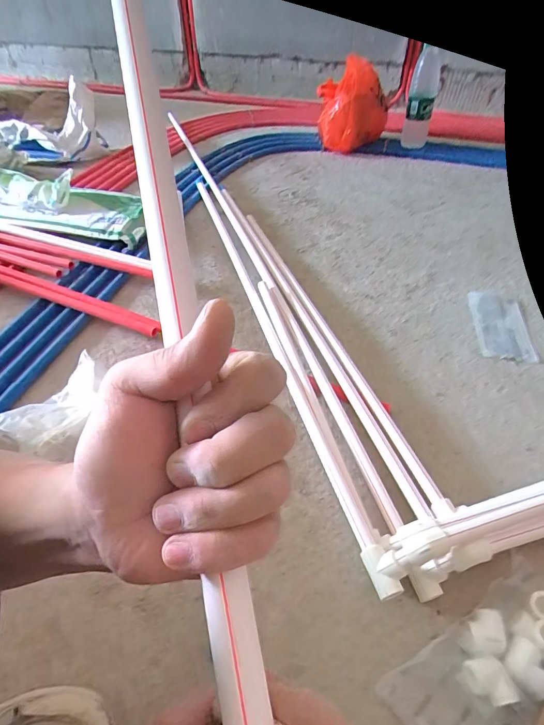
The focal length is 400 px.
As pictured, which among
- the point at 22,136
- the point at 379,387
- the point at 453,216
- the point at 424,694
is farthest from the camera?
the point at 22,136

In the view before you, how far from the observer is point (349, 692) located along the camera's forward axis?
42.6cm

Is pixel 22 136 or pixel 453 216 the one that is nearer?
pixel 453 216

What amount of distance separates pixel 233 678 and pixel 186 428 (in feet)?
0.337

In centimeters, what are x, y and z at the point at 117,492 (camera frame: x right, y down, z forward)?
(-6.6, 5.6, 16.9)

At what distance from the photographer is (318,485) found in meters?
0.594

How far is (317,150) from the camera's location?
1.502 meters

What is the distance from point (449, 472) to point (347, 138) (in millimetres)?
1314

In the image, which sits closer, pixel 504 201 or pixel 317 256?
pixel 317 256

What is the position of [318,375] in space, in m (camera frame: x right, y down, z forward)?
(0.086, 0.023, 0.725)

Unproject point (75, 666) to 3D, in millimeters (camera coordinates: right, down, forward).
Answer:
(-221, 341, 444)

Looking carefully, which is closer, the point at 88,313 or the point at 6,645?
the point at 6,645

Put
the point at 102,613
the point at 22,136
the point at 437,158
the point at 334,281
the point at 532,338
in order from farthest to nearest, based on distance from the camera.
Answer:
the point at 437,158, the point at 22,136, the point at 334,281, the point at 532,338, the point at 102,613

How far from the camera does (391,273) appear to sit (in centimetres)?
95.9

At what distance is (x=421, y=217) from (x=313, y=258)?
0.398 metres

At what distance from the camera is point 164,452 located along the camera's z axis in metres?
0.173

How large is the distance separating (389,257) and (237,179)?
625 millimetres

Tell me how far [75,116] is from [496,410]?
5.029ft

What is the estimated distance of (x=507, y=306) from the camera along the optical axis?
34.19 inches

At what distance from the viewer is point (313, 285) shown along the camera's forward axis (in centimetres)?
93.3

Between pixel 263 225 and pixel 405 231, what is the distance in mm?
393

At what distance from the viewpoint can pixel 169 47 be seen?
6.523ft

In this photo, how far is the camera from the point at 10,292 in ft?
2.858
